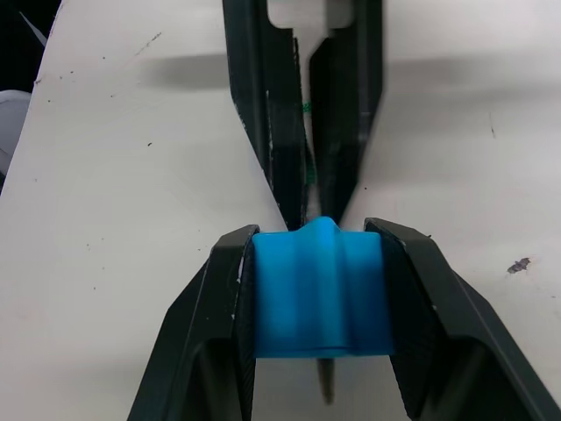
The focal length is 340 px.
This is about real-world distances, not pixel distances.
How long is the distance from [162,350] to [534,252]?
10.2 centimetres

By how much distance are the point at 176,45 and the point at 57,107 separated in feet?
0.167

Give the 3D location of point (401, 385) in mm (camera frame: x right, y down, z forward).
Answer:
(26, 38, 72)

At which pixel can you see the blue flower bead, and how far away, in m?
(317,294), 0.073 m

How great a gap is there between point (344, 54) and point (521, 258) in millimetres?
76

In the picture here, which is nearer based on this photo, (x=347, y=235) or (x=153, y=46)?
(x=347, y=235)

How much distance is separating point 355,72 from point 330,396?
7.7 cm

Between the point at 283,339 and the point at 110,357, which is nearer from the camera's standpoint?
the point at 283,339

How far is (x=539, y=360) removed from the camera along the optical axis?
0.087 m

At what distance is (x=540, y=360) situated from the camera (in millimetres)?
87

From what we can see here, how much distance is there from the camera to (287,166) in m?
0.084

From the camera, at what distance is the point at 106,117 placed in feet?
0.407

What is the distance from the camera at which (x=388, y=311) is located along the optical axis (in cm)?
7.5

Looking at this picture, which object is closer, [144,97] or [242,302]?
[242,302]

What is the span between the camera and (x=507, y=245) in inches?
3.88

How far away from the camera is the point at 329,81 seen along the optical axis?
0.084 m

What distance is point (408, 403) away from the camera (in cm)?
6.9

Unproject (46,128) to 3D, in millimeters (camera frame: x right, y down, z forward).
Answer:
(-85, -29, 124)
